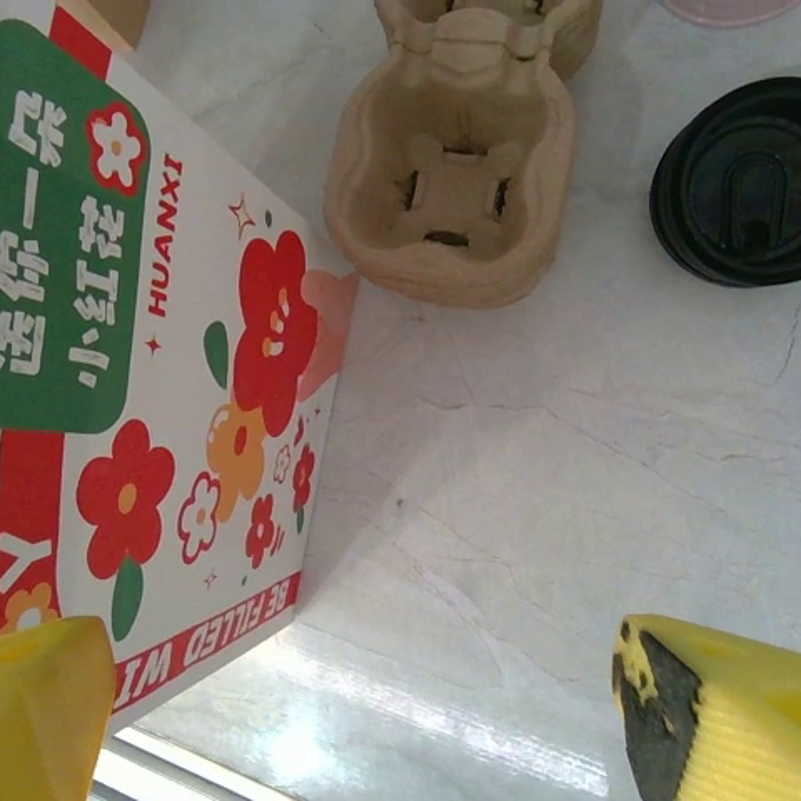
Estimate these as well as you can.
Tell me the up/down offset of the black lid at <768, 187> relative to the end effector's line of sight in the wrist image.
(A) up 0.028 m
(B) down 0.028 m
Answer:
A
Would the hand remain short of the brown moulded-pulp cup carrier at <449, 171> following a 0.2 m forward move along its axis?
(A) No
(B) Yes
Answer:
B
What's the planar correction from the current tool axis to the brown moulded-pulp cup carrier at <449, 171>?
(A) right 0.047 m, then down 0.031 m
(B) left 0.047 m, then up 0.031 m
(C) right 0.047 m, then up 0.031 m
(D) left 0.047 m, then down 0.031 m
Answer:
C
You're trying to reach the black lid at <768, 187>. Move left or right?
(A) left
(B) right
Answer:
B
The black lid at <768, 187> — how far ahead of the fingertips along the approach axis?
(A) 2.581 m
(B) 1.192 m
(C) 0.254 m
(D) 0.550 m
Answer:
C
